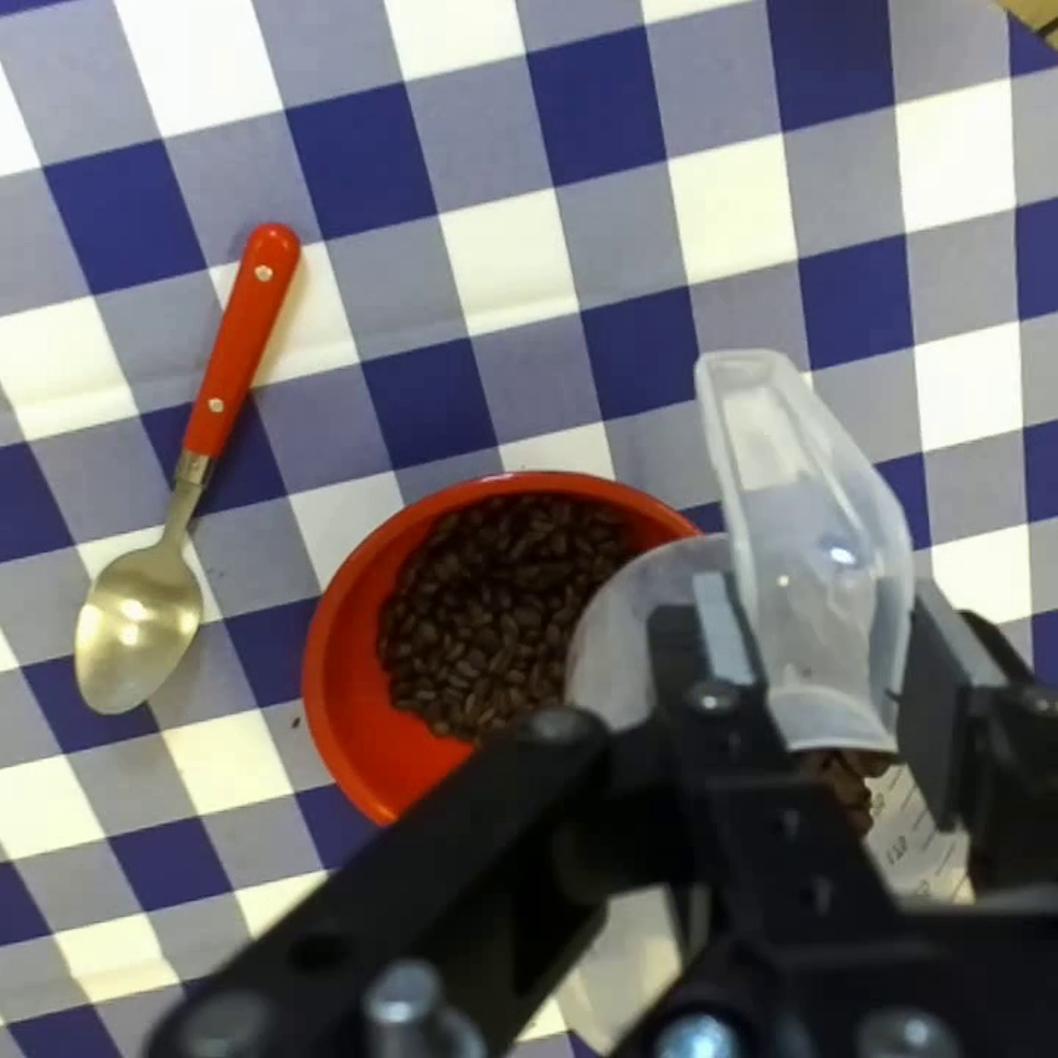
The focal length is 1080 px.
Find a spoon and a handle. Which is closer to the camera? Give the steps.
Spoon: pixel (137, 622), depth: about 41.1 cm
Handle: pixel (268, 262), depth: about 37.3 cm
Compare the depths: 37.3 < 41.1
Closer to the camera: handle
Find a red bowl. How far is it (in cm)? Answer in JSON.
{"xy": [385, 758], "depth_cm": 42.4}
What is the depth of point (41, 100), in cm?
35.4
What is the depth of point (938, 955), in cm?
8.4
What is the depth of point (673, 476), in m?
0.430
